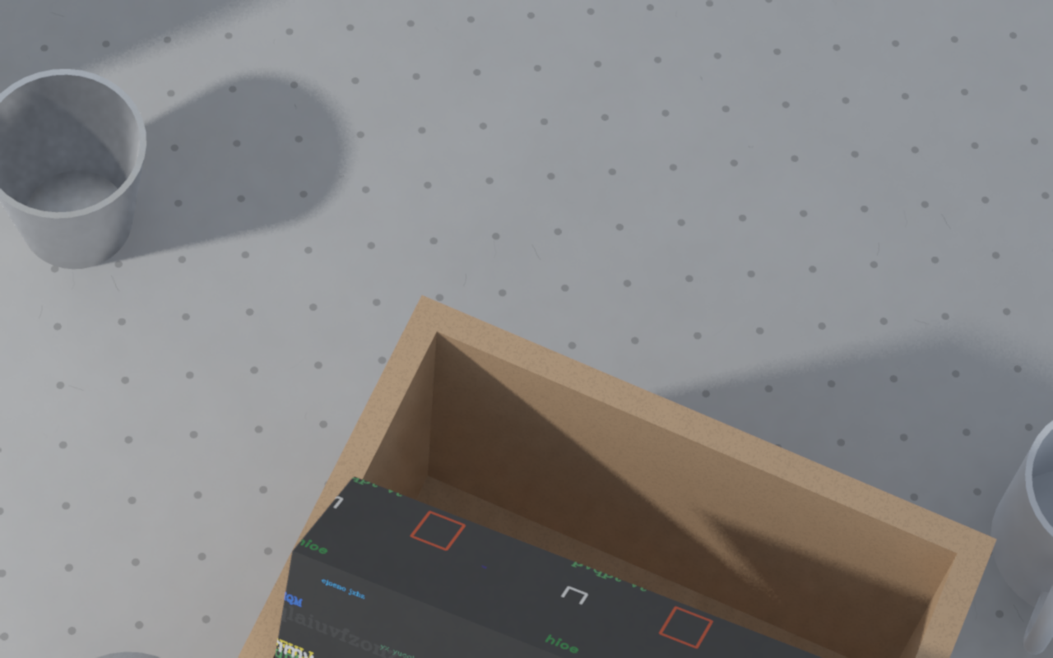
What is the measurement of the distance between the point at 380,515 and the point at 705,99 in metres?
0.400

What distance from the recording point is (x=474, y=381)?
1.253 meters

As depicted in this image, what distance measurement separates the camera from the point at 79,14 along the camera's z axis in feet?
4.824

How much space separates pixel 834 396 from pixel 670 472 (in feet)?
0.599

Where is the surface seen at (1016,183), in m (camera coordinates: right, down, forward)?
(0.245, -0.073, 1.459)

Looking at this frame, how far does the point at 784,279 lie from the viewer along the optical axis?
56.33 inches

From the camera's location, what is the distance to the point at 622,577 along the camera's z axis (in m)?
1.360

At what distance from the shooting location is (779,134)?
146.4cm

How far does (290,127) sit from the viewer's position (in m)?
1.450

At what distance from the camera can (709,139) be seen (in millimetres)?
1460

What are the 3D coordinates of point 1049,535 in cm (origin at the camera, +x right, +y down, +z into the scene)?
(23.3, 9.2, 130.1)

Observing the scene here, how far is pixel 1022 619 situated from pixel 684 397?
0.191m

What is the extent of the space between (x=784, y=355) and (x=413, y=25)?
10.07 inches

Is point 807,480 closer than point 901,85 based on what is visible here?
Yes

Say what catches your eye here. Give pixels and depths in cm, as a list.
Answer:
- cup (70, 164): 142.5 cm

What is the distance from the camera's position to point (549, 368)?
121.9cm

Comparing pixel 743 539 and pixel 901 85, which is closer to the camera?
pixel 743 539

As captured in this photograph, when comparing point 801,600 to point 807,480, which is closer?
point 807,480
